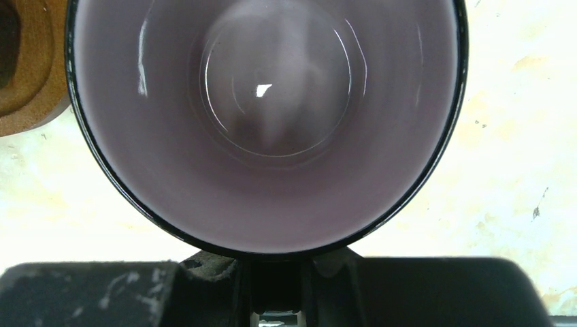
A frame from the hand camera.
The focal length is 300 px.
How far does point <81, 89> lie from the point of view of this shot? 7.1 cm.
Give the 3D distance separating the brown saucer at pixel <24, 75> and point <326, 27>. 14.6 cm.
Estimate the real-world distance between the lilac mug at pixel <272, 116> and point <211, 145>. 3.4 cm.
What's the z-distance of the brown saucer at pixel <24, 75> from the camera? 14.0 cm.
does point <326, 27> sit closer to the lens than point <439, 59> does No.
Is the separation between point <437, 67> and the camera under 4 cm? No.
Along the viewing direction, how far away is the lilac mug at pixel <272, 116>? 14.6 cm.
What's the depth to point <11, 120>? 14.5 cm.
